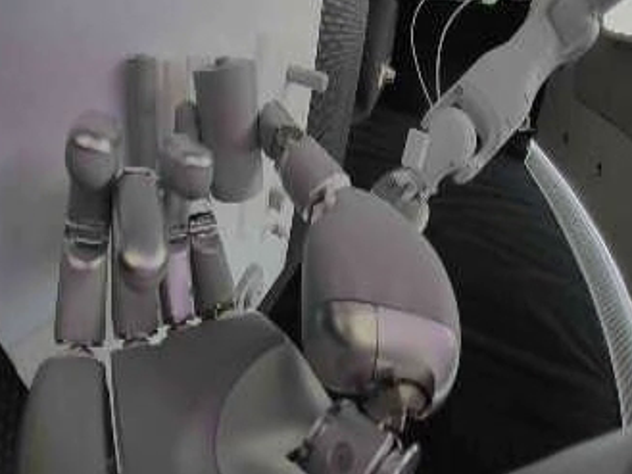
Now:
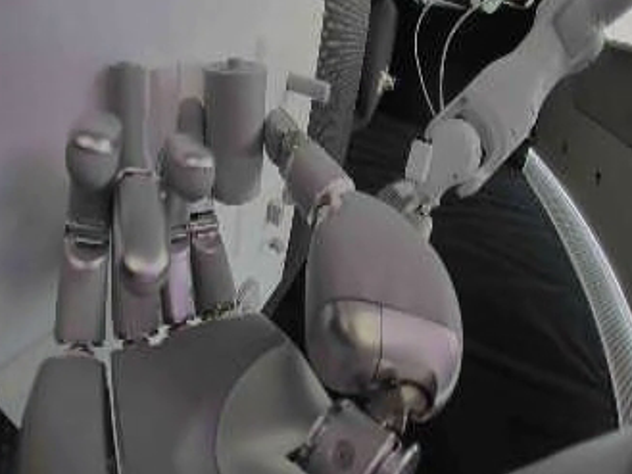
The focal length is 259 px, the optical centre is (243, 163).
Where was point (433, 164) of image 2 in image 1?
[429, 152]
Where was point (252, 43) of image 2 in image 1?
[252, 39]
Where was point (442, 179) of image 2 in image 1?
[439, 167]
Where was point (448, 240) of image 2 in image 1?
[446, 230]
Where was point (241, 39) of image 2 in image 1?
[242, 34]
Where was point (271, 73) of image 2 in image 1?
[271, 66]
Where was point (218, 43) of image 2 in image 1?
[221, 38]
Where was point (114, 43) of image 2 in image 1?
[128, 39]
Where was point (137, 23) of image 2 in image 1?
[148, 22]
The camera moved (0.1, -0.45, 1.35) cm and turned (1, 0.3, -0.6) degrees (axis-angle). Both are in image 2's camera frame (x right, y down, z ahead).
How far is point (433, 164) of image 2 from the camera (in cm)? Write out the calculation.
Same point in image 1: (429, 152)
Lens distortion: too large to triangulate
Estimated depth ≈ 32.1 cm
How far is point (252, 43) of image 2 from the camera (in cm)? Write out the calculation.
Same point in image 1: (252, 39)
Lens distortion: too large to triangulate
Estimated depth ≈ 19.7 cm
